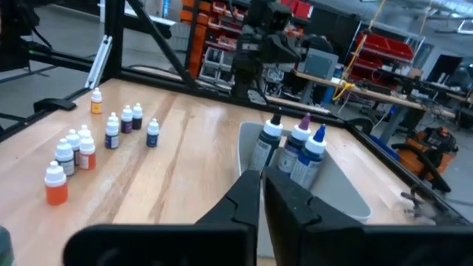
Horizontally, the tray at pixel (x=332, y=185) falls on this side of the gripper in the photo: right
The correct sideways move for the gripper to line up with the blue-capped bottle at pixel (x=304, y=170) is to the right.
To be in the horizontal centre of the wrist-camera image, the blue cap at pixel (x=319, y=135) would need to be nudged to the left.
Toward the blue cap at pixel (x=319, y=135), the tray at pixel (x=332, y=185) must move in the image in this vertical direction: up.
